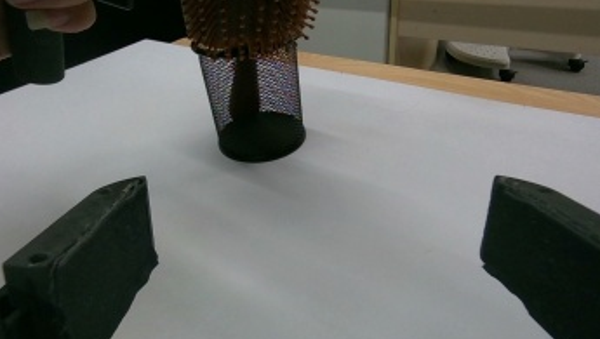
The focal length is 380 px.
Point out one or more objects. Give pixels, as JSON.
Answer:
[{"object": "mesh cup", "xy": [253, 105]}]

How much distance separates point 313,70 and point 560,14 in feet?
3.546

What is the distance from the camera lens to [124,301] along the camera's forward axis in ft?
0.256

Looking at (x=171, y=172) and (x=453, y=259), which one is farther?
(x=171, y=172)

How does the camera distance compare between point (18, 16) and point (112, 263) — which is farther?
point (18, 16)

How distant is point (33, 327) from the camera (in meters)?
0.059

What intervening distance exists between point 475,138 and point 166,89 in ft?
1.195

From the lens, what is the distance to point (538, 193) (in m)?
0.086

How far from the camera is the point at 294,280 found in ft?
0.740

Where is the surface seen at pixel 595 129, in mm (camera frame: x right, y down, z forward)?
(252, -34, 331)

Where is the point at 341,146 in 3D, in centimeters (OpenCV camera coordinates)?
(3.7, -2.0, 34.1)

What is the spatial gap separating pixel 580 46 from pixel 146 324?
56.53 inches

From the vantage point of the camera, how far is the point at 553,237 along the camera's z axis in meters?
0.077

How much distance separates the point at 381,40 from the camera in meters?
1.503

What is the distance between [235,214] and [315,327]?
0.107 meters

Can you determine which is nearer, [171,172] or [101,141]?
[171,172]

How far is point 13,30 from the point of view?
0.606 feet

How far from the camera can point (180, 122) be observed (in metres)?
0.402
